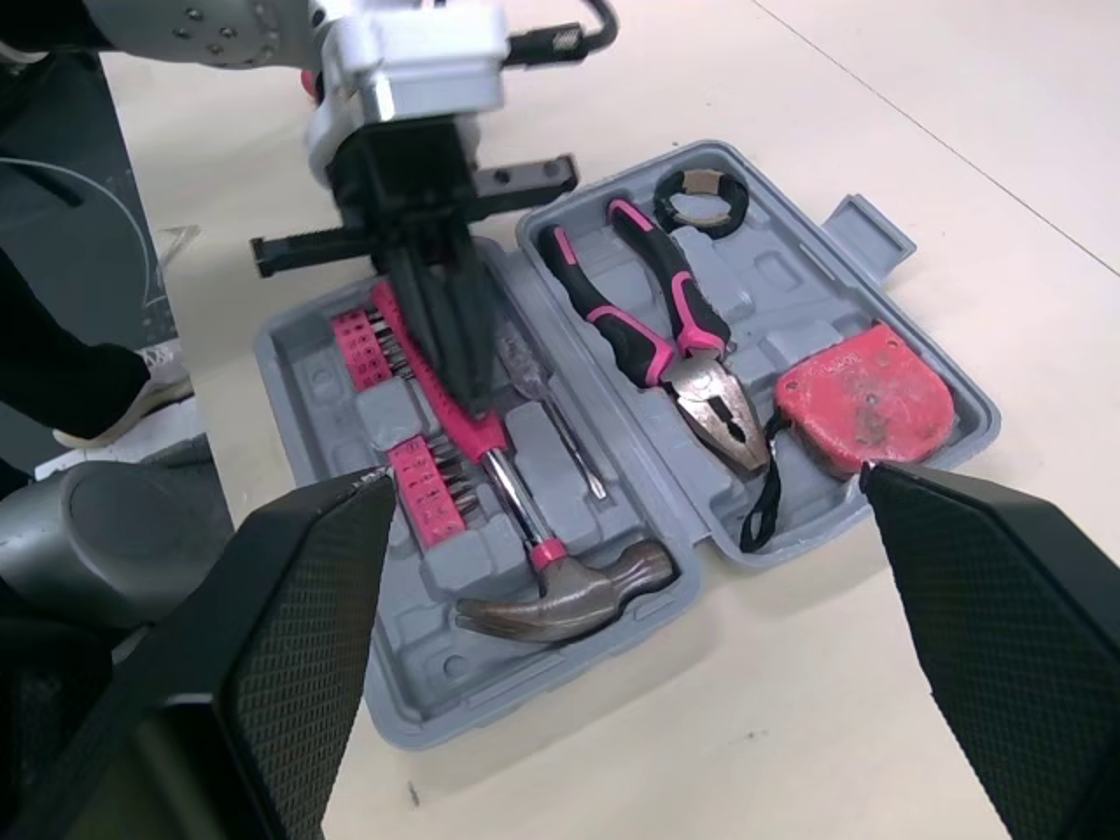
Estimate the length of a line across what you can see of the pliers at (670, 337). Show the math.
True size ≈ 4.7 cm
Edges: (620, 369), (713, 310)
Apparent size = √((713 - 620)² + (369 - 310)²) = 110 px
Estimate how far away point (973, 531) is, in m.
0.073
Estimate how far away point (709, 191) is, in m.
0.340
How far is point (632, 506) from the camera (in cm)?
25.0
